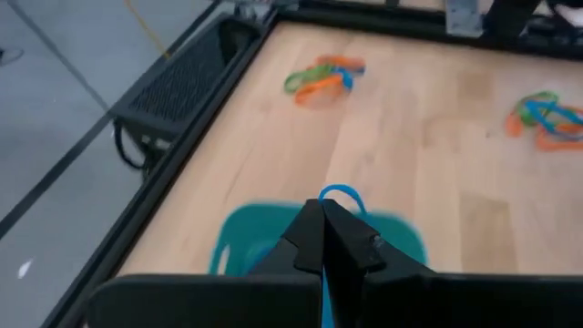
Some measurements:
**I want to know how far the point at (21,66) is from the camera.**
77 in

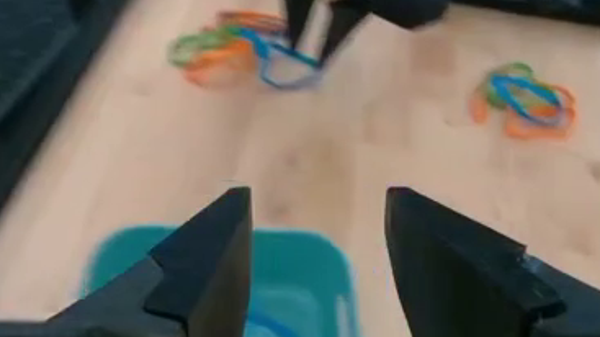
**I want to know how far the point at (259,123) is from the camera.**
18 in

